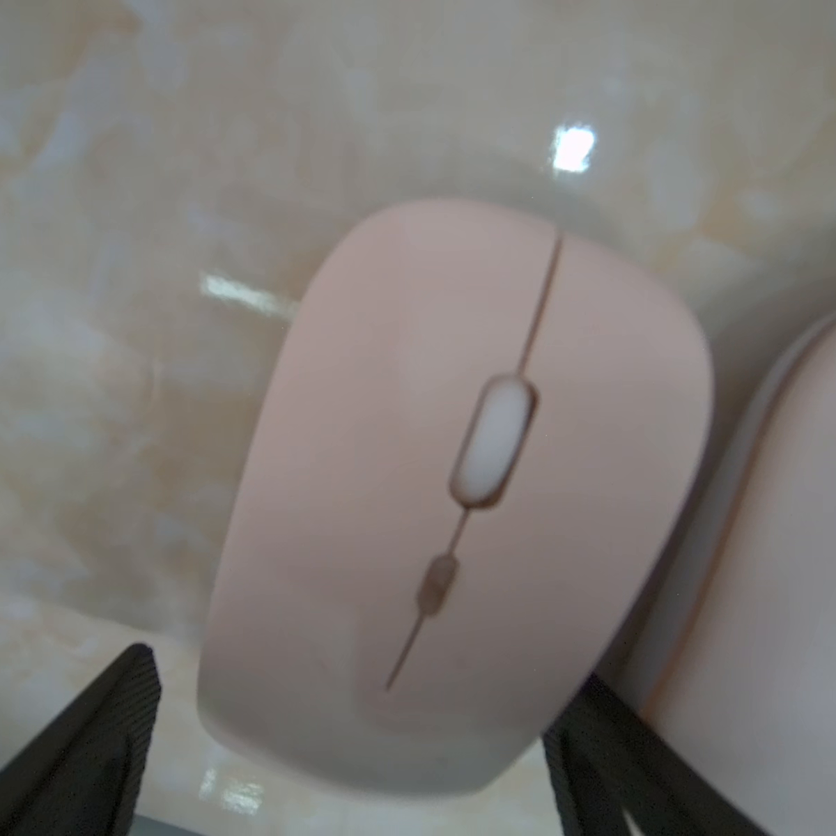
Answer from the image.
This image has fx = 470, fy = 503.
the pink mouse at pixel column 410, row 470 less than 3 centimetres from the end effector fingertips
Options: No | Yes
No
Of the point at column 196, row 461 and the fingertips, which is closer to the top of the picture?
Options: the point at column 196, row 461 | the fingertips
the point at column 196, row 461
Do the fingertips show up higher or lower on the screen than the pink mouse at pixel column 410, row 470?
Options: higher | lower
lower
